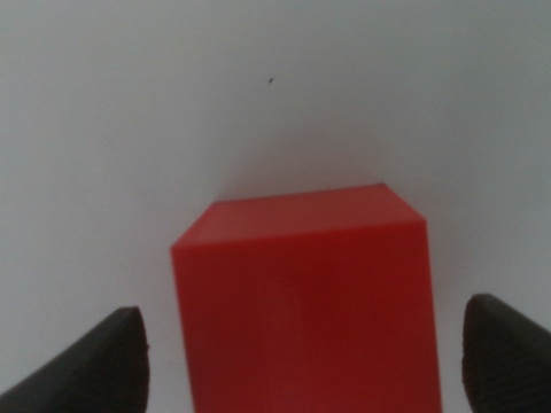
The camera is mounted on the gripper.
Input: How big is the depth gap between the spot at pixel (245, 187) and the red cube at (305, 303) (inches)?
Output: 2.0 in.
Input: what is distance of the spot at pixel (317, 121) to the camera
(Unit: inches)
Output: 6.0 in.
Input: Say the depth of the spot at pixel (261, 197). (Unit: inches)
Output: 6.2 in.
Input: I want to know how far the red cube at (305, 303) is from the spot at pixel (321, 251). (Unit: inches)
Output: 0.4 in.
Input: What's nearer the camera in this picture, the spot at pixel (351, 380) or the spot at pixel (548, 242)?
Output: The spot at pixel (351, 380).
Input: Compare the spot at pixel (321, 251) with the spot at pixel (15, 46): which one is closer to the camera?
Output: The spot at pixel (321, 251).
